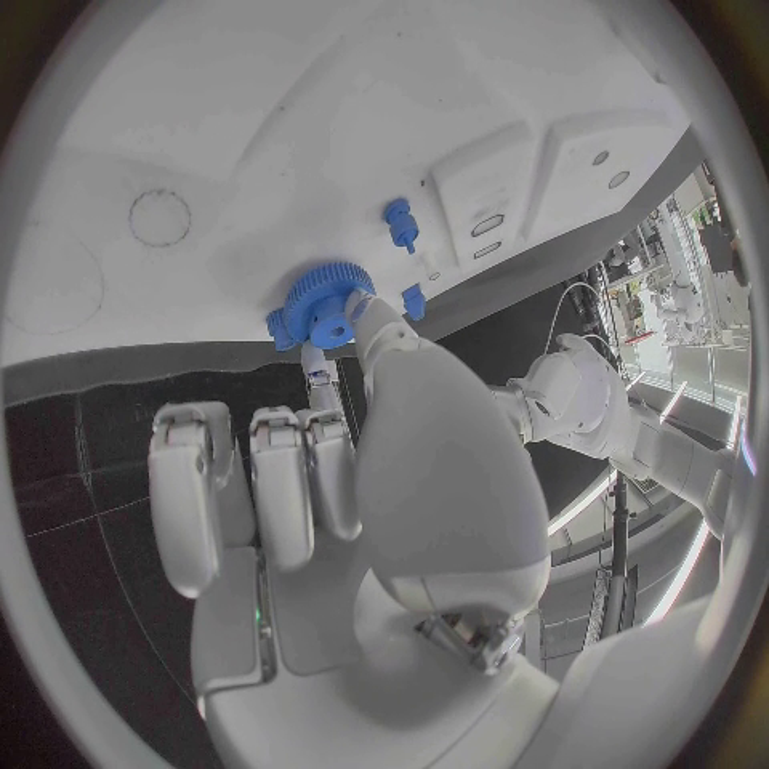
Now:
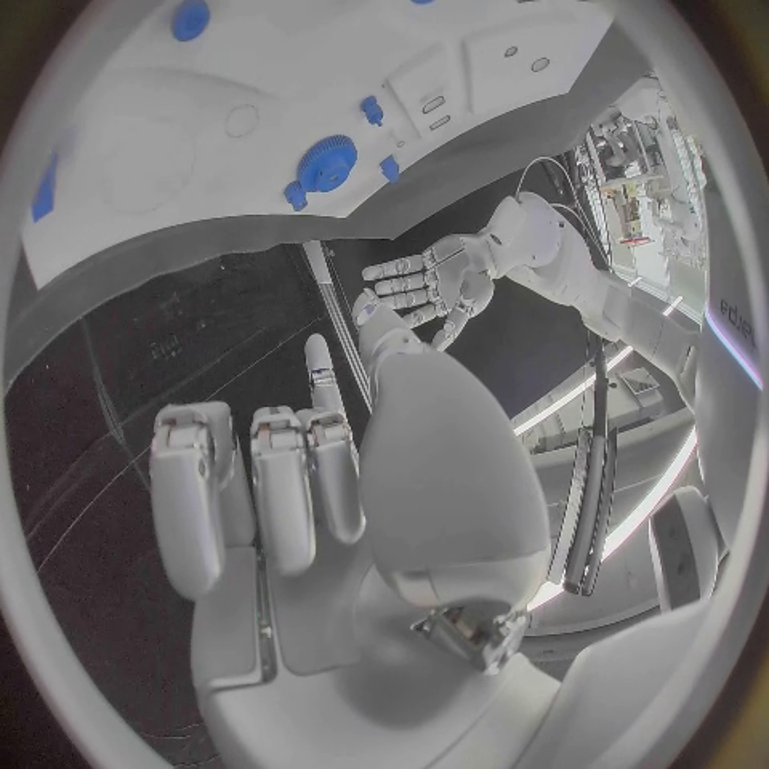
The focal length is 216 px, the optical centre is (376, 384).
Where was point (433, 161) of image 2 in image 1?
[463, 289]
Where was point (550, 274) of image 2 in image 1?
[592, 434]
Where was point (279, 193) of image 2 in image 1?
[257, 320]
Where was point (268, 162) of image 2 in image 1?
[229, 285]
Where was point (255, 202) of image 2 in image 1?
[223, 330]
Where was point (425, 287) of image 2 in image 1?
hidden
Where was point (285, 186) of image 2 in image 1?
[265, 314]
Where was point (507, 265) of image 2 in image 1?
[549, 430]
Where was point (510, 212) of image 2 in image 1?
[562, 375]
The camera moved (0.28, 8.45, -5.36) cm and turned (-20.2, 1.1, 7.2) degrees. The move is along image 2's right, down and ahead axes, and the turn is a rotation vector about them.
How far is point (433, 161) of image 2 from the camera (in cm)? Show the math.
Match in image 1: (463, 289)
Lens distortion: too large to triangulate
Estimated depth ≈ 27.1 cm
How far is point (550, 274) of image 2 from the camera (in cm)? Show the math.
Match in image 1: (592, 434)
Lens distortion: too large to triangulate
Estimated depth ≈ 26.0 cm
